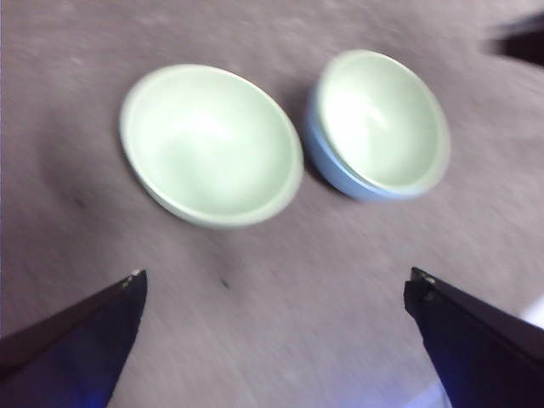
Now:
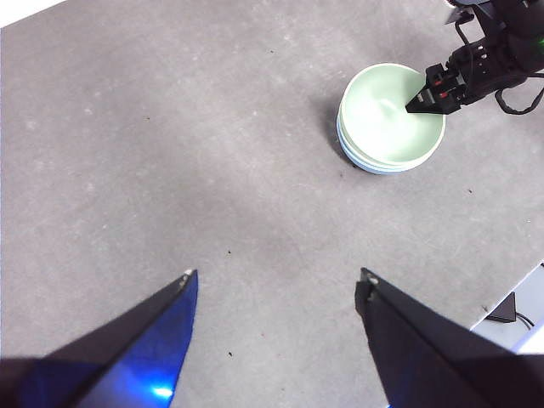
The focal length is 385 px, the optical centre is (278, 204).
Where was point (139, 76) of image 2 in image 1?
out of view
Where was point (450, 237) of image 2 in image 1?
[487, 228]
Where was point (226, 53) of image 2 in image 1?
out of view
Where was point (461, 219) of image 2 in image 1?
[498, 214]
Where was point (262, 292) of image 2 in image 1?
[278, 219]
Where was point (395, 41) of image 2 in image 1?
[448, 26]
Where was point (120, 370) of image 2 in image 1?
on the gripper
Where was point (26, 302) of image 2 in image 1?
out of view
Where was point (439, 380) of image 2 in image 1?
on the gripper
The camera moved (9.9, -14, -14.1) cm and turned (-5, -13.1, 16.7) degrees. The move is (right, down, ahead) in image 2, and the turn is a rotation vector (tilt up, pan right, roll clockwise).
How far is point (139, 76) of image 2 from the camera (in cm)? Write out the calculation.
Same point in image 1: out of view, so can't triangulate
Estimated depth ~ 60.7 cm
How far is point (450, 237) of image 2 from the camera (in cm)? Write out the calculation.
Same point in image 1: (487, 228)
Lens distortion: small
With the camera's turn undone = (487, 228) rotated by (5, 13.1, -16.7) degrees = (613, 109)
Disparity in x = 613 - 450 = 163 px
Pixels from centre = 613 - 278 = 335 px
Depth = (focal length * move right - pixels from centre * move ahead) / disparity = (385 * 9.9 - 335 * (-14.1)) / 163 = (3811.5 - (-4723.5)) / 163 = 8535 / 163 = 52.4 cm
